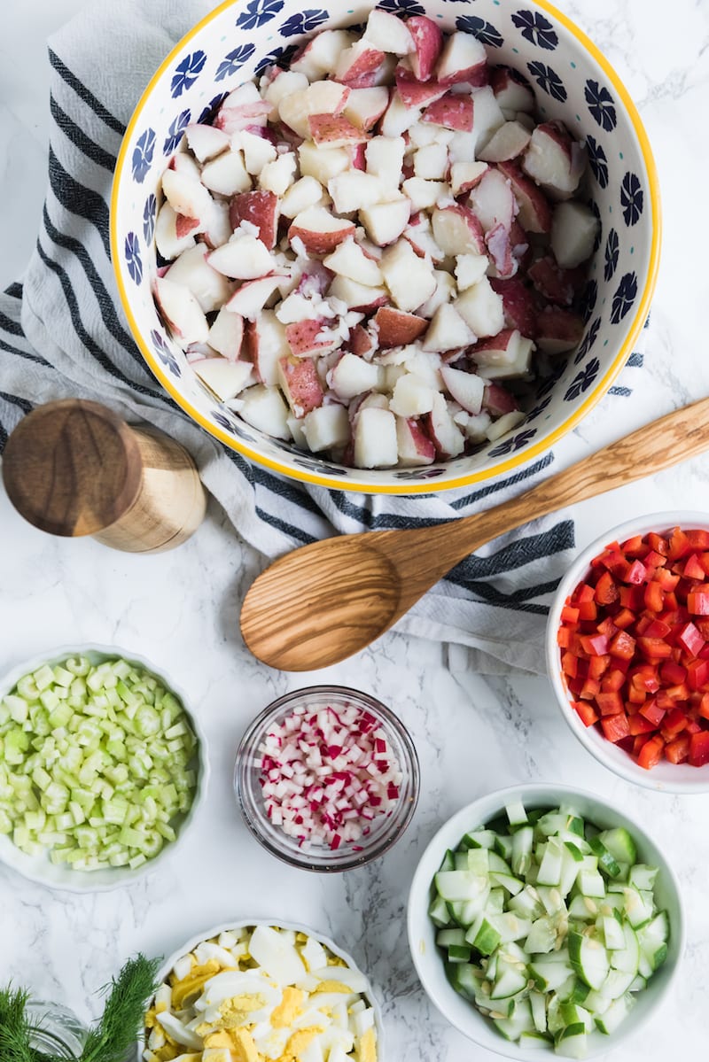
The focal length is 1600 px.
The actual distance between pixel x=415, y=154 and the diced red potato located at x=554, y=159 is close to 2.5 in.
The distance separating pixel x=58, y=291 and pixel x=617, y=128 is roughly 11.8 in.
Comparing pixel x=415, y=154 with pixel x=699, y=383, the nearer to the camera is pixel x=415, y=154.
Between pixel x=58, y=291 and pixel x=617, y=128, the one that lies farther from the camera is pixel x=58, y=291.
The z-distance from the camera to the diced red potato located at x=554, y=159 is 28.5 in.
